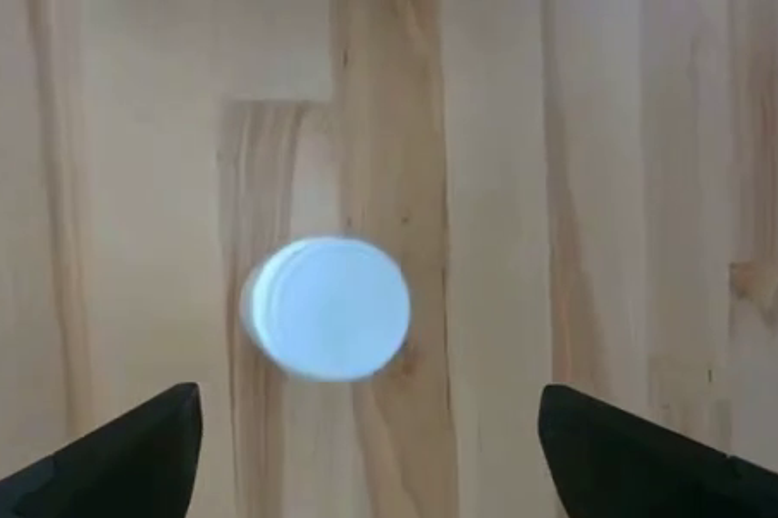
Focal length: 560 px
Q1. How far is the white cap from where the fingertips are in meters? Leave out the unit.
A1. 0.040

